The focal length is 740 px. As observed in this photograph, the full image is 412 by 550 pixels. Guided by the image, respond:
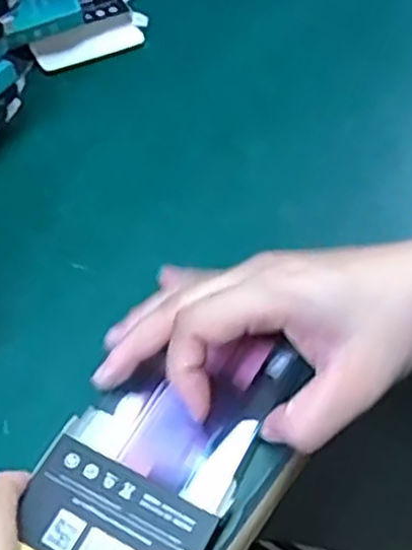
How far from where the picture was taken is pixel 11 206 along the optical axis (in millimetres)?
417

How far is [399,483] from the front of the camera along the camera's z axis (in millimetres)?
1027

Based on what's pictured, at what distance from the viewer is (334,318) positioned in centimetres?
30.0

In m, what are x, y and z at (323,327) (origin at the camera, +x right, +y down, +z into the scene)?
(0.048, 0.021, 0.303)

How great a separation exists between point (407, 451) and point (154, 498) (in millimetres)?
790

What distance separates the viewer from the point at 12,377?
357 mm

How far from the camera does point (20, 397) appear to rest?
35.0 cm

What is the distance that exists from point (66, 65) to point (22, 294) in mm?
181

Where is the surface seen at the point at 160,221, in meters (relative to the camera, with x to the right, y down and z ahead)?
(-0.025, -0.030, 0.411)

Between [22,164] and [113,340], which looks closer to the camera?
[113,340]

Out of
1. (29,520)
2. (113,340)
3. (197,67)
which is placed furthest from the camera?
(197,67)

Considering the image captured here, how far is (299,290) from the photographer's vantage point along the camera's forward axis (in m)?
0.299

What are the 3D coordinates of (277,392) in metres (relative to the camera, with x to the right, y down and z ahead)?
(0.033, 0.054, 0.352)

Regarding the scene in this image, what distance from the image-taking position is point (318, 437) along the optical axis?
30.6cm

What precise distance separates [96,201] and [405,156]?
0.615 ft

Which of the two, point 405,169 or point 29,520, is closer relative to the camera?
point 29,520

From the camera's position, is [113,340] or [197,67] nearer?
[113,340]

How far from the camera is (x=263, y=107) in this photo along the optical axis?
463 millimetres

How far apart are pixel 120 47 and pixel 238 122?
106 millimetres

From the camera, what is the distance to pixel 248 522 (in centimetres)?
31.5

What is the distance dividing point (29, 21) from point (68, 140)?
88 millimetres

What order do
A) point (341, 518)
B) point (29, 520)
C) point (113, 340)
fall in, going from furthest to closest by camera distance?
point (341, 518) → point (113, 340) → point (29, 520)

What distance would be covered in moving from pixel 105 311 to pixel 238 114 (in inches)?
6.51
